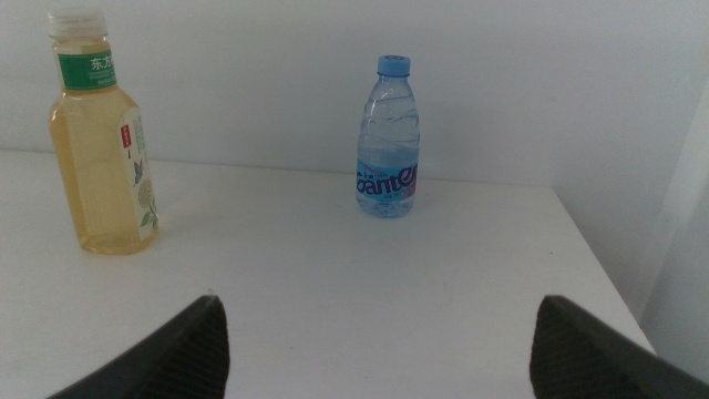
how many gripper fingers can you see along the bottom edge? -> there are two gripper fingers in view.
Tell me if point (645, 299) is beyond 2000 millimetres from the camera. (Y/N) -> N
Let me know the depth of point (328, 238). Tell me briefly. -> About 499 millimetres.
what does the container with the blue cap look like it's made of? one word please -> plastic
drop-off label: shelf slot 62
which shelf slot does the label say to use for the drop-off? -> the label says to use shelf slot 62.
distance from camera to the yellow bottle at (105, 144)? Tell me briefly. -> 404 millimetres.
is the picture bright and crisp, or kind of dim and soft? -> kind of dim and soft
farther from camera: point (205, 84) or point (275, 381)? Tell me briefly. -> Point (205, 84) lies farther out.
